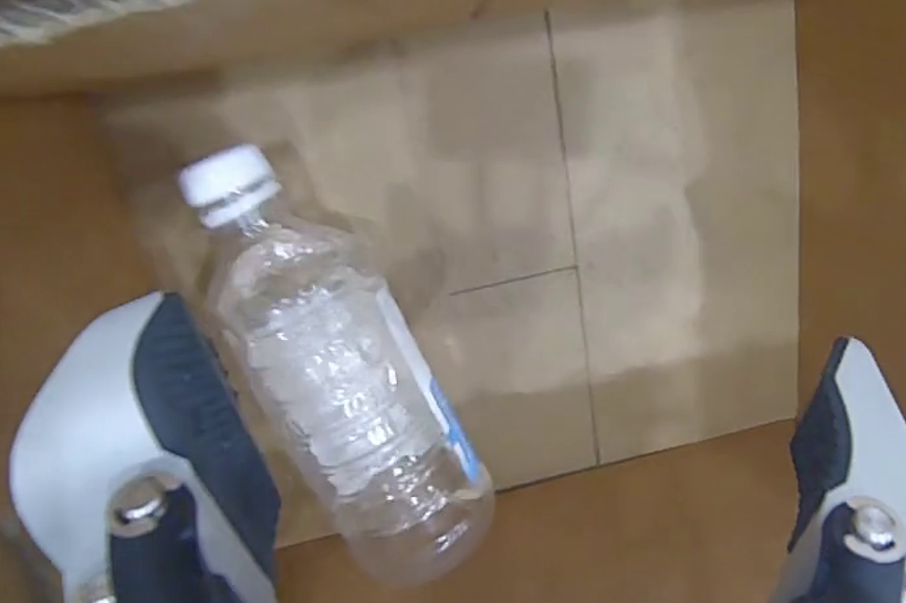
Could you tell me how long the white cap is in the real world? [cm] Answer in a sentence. Measured along its longest side, the white cap is about 3.0 cm.
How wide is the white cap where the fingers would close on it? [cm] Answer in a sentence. The estimated width of the white cap is 2.1 cm.
